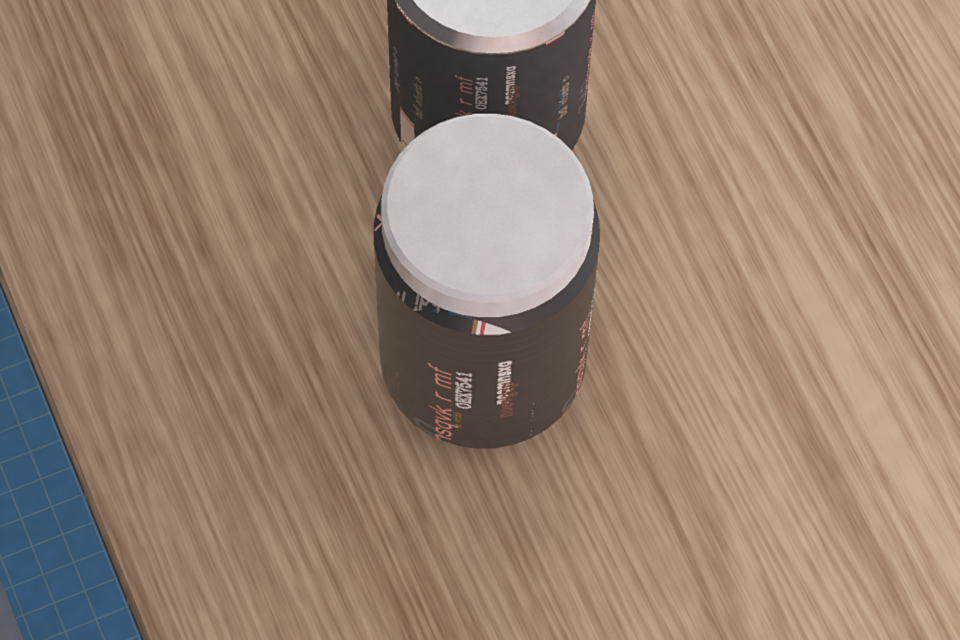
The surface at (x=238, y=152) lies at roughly 104.3 cm from the camera.
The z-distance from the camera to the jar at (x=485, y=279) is 88.4 cm.
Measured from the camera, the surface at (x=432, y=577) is 97.2 cm away.
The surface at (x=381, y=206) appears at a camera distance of 89.7 cm.
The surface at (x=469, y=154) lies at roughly 90.4 cm from the camera.
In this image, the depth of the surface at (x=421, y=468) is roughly 98.9 cm.
